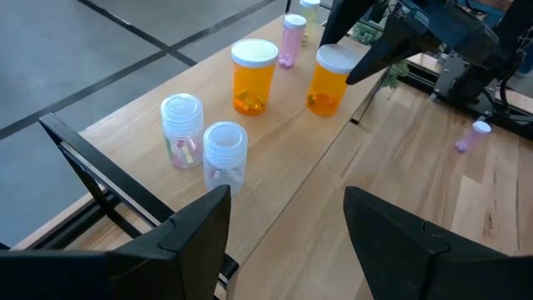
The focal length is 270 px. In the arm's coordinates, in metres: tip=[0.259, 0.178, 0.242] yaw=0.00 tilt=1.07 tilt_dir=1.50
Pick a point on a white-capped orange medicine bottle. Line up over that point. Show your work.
White-capped orange medicine bottle: pixel (329, 79)
Spot straight below the gripper: below the image
Offset right in the image ≈ 0.060 m
Offset up in the image ≈ 0.183 m
Image right, in the arm's axes = (cos(yaw), sin(yaw)) = (cos(0.00), sin(0.00)) = (1.000, 0.000)
Image up, in the arm's axes = (-sin(yaw), cos(yaw)) = (0.000, 1.000)
Move = offset right · image right + offset up · image up = 0.060 · (1.000, 0.000) + 0.183 · (0.000, 1.000) = (0.060, 0.183) m
New position = tip + move = (0.259, 0.178) + (0.060, 0.183) = (0.319, 0.361) m
Length of the move = √(0.060² + 0.183²) = 0.193 m
Already lined up (within 0.02 m)? 0.193 ≥ 0.02, so no
